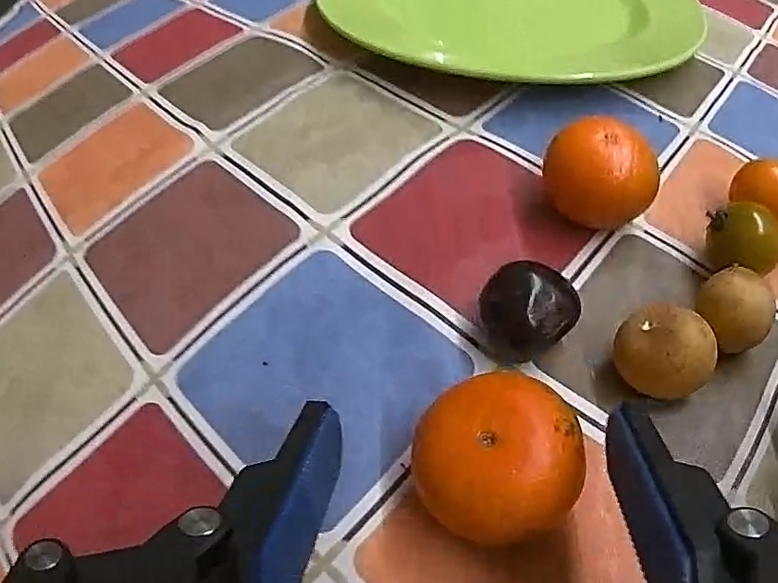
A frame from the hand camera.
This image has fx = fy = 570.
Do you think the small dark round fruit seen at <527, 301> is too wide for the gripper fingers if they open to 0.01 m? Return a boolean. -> true
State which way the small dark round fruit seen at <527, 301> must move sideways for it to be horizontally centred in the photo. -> left
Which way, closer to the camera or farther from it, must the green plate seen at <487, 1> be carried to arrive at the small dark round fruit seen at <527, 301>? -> closer
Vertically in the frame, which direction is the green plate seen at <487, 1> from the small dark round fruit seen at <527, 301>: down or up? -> up
